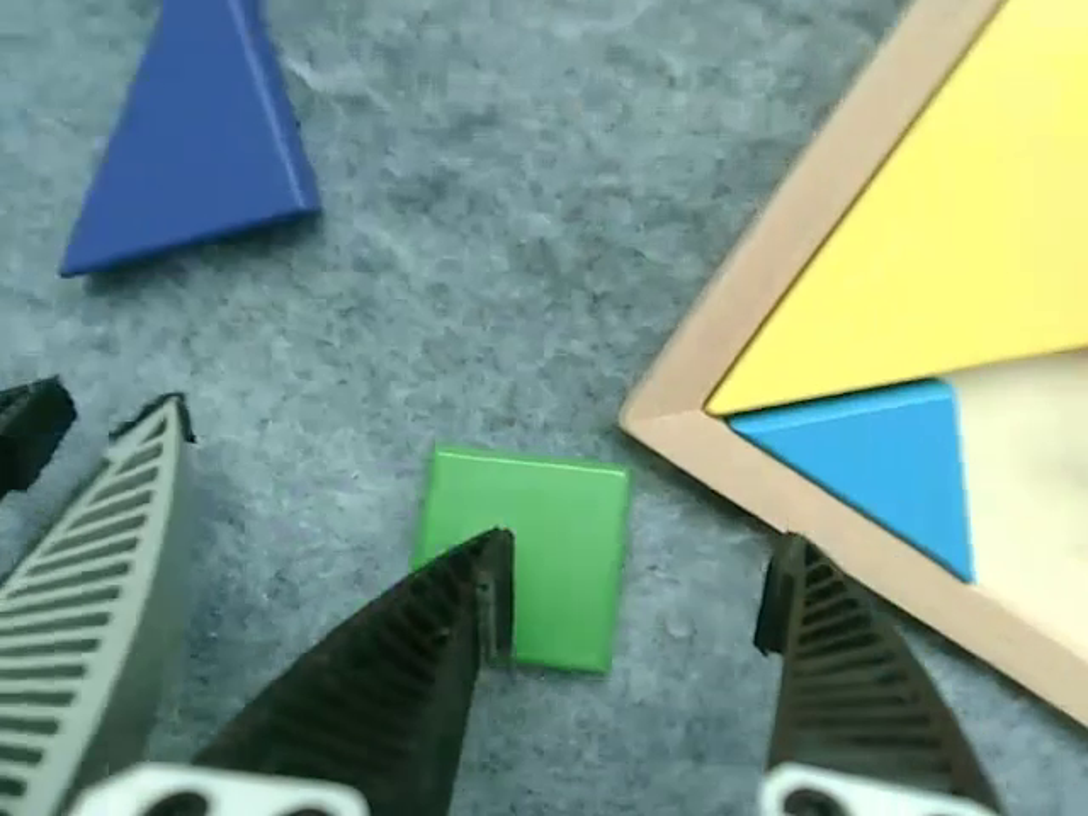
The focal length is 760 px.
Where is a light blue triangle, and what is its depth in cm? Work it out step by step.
Pixel: (876, 461)
Opposite edges: (849, 504), (929, 382)
Size in the image = √((929 − 849)² + (504 − 382)²) = 146 px
Physical size ≈ 2.5 cm
Distance from the camera = focal length × physical size / size in the image = 760 × 2.5 / 146 = 13.0 cm
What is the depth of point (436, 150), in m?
0.138
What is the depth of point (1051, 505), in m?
0.135
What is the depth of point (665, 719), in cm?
15.2
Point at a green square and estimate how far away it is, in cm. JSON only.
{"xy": [529, 544], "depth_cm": 14.0}
